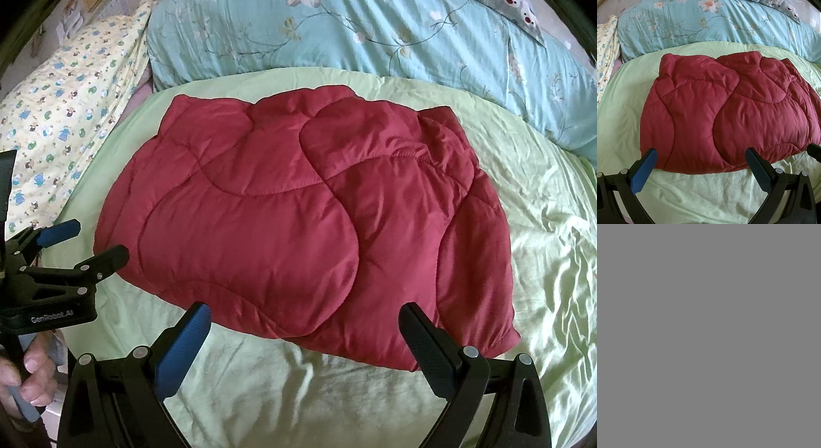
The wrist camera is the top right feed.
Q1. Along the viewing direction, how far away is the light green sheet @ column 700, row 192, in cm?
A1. approx. 18.7 cm

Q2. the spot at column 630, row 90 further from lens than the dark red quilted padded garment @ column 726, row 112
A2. yes

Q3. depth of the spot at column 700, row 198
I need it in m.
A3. approx. 0.179 m

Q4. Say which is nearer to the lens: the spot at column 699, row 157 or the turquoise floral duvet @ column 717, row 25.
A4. the spot at column 699, row 157

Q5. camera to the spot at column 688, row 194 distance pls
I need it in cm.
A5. approx. 18.4 cm

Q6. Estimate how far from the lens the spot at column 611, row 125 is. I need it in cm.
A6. approx. 28.7 cm

